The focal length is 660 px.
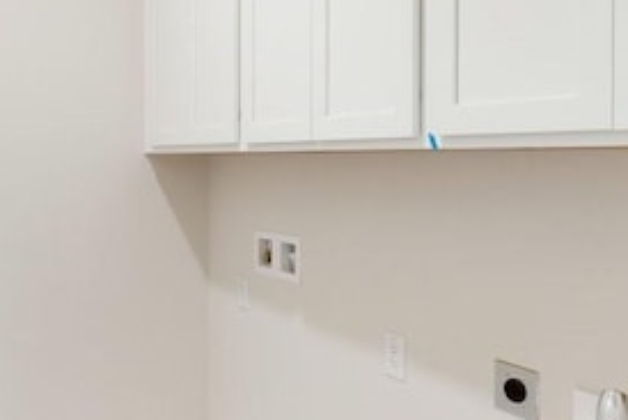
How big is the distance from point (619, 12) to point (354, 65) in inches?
22.6

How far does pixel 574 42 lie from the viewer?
1034 millimetres

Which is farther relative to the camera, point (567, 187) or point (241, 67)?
point (241, 67)

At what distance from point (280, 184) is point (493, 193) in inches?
34.2

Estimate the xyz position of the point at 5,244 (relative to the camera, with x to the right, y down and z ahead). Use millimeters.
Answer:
(-1117, 124, 2265)

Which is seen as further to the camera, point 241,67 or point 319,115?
point 241,67

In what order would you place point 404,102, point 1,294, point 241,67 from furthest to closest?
point 1,294, point 241,67, point 404,102

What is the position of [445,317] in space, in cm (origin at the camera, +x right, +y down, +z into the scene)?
(31, 26, 172)

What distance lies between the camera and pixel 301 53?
162cm

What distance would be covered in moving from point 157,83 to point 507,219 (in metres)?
1.41

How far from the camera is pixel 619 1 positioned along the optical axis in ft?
3.18

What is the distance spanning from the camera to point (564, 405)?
4.82 ft

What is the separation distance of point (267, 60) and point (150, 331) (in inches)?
53.2

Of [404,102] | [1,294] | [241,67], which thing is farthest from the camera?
[1,294]

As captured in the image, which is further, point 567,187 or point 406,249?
point 406,249

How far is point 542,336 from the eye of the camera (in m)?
1.51

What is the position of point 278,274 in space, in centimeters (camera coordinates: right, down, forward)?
(-14, 22, 231)

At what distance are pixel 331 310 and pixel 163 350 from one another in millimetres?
918

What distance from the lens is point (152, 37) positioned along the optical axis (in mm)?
2436

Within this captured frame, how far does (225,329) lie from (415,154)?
124cm

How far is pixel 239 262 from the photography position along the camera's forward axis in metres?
2.54

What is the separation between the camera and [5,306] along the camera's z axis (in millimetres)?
2278

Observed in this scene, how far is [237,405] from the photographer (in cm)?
259
